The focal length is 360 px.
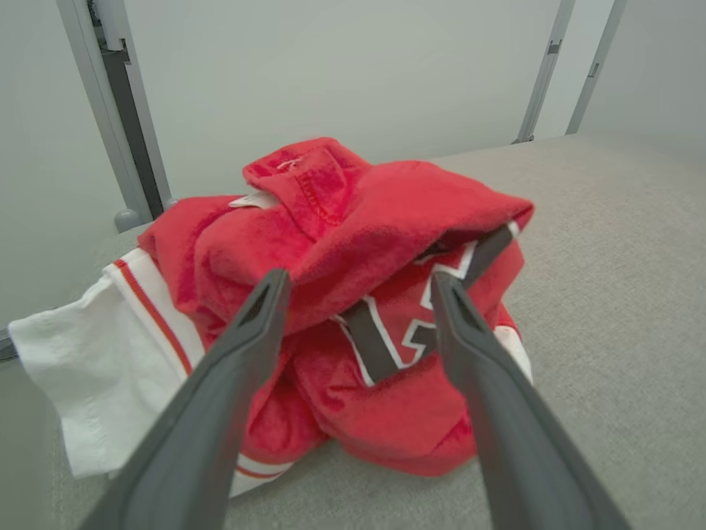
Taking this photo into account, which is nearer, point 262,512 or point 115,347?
point 115,347

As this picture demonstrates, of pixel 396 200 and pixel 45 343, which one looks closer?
pixel 396 200

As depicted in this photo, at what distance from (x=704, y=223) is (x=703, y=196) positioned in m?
0.103

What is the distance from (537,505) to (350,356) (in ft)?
0.335

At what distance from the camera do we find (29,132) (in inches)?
19.39

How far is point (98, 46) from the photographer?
1.598 ft

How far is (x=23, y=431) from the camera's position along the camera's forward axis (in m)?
0.555

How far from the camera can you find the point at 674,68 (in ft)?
2.582

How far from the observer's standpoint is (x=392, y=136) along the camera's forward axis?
0.859 meters

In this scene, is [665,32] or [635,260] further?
[665,32]

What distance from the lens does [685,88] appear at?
2.558 feet

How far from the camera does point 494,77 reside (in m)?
0.933

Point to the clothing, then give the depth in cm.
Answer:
(367, 221), 11.5 cm

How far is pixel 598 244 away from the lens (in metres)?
0.366

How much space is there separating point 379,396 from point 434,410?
27mm

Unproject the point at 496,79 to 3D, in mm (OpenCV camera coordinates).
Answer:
(384, -500, 939)

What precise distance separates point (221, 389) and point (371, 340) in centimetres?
7.6

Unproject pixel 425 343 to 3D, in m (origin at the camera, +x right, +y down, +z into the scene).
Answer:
(0.028, 0.030, 0.137)

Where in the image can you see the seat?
[631,295]
